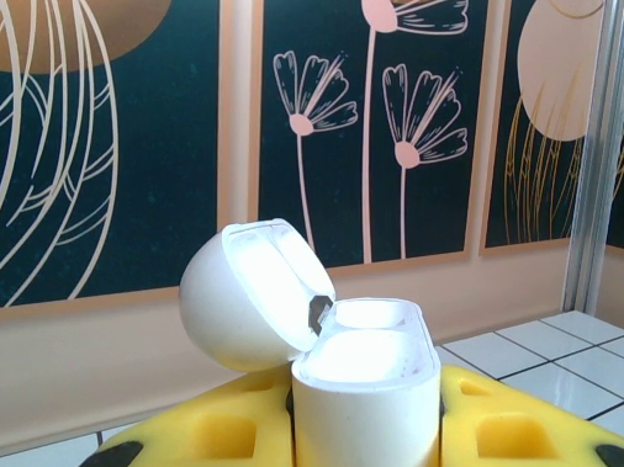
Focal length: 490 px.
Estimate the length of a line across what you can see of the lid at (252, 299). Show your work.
True span ≈ 2.6 cm
Opposite edges: (197, 344), (312, 251)
Span in the image = sqrt((312 - 197)^2 + (344 - 251)^2) = 148 px
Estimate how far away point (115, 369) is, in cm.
46.7
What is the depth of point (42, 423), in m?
0.440
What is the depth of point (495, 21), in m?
0.646
